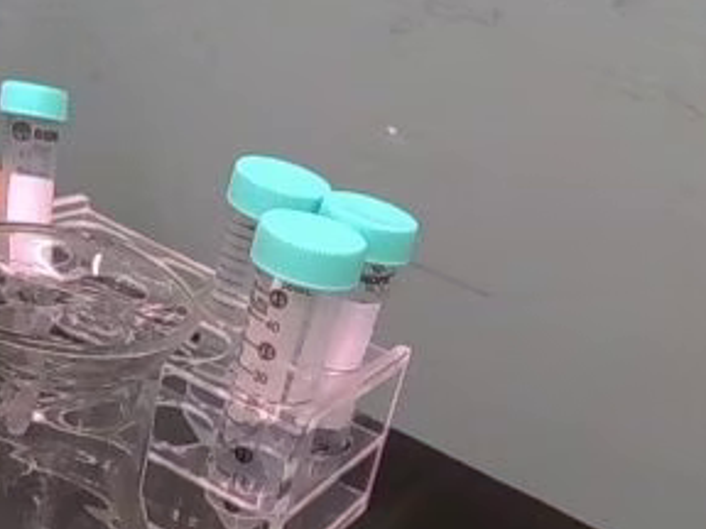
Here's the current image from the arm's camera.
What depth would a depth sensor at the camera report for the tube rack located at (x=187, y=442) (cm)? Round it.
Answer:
Approx. 34 cm
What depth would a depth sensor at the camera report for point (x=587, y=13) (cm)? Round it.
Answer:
Approx. 64 cm
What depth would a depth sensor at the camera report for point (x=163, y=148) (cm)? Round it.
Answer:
Approx. 82 cm
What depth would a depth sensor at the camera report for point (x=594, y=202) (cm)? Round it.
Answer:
Approx. 66 cm
